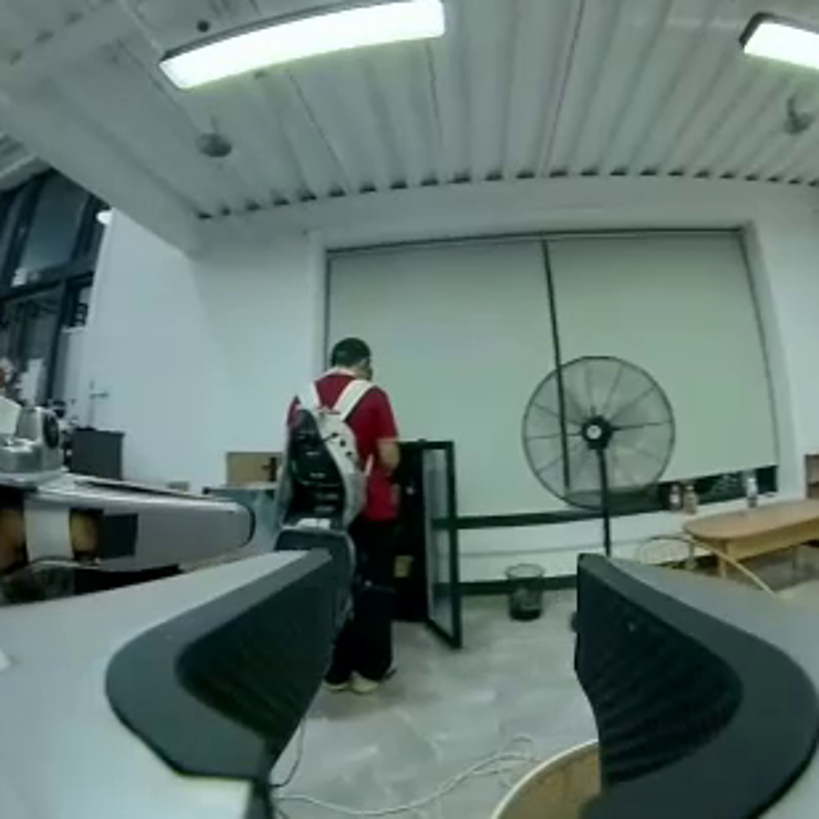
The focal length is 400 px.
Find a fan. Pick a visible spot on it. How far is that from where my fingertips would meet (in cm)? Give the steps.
Where the fingertips would meet: pixel (426, 549), depth ≈ 10.7 cm
Fan: pixel (599, 421), depth ≈ 196.3 cm
Ahead = object depth − fingertip depth = 196.3 − 10.7 = 185.6 cm
Right of the fingertips ≈ 76.6 cm
Down from the fingertips ≈ 25.8 cm
Straight-line distance = √(ahead² + right² + down²) = √(185.6² + 76.6² + 25.8²) = 202.4 cm
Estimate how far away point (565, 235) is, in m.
2.963
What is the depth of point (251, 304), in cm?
287.2
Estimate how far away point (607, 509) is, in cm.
190.7
